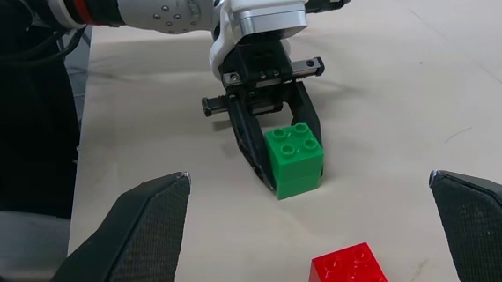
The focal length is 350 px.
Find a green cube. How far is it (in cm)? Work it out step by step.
Position in the image: (296, 153)
Endpoints: (290, 127), (304, 190)
Size in the image = √((304 - 290)² + (190 - 127)²) = 65 px
True size ≈ 4.3 cm
Depth = focal length × true size / size in the image = 350 × 4.3 / 65 = 23.2 cm
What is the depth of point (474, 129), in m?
0.276
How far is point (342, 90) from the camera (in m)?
0.311
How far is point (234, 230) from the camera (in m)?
0.213
